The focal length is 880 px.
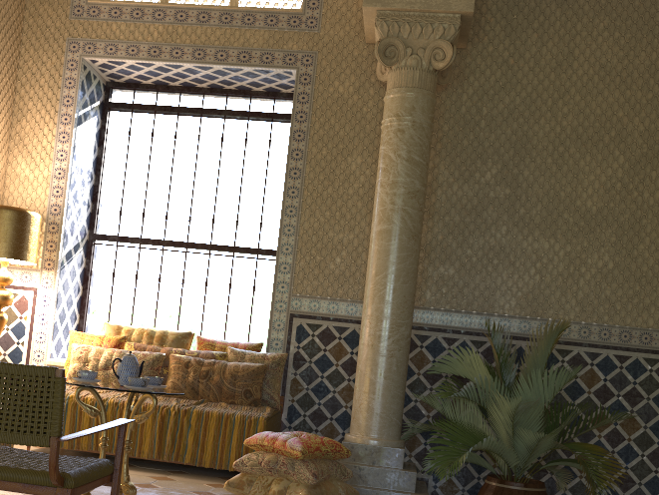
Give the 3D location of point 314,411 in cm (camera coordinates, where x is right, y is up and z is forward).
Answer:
(-18, -200, 1066)

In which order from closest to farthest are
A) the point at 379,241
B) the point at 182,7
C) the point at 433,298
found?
the point at 379,241
the point at 433,298
the point at 182,7

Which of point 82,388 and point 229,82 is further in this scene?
point 229,82

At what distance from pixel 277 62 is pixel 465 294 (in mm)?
3713

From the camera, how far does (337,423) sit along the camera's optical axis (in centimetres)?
1062

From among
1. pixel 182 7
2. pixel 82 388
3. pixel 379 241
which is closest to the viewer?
pixel 82 388

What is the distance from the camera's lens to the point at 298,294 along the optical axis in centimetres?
1087

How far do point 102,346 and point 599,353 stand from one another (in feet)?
19.4

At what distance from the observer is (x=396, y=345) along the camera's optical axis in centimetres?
981

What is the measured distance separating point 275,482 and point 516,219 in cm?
454

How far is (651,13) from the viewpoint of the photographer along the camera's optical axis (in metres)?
11.0

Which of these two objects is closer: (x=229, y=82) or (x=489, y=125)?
(x=489, y=125)

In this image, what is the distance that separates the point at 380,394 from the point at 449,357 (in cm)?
86

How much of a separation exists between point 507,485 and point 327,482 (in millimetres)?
1881

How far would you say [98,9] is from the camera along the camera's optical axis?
1158 centimetres

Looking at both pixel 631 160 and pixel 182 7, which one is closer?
pixel 631 160

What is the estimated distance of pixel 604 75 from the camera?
10.9 m

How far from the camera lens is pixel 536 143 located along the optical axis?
35.8ft

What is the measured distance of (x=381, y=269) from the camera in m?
9.93

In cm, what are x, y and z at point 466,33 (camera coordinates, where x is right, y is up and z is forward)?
(157, 246, 1066)

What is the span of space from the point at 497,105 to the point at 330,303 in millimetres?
3117

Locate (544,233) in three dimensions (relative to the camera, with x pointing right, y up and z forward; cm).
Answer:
(255, 16, 1076)

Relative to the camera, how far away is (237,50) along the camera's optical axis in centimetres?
1136
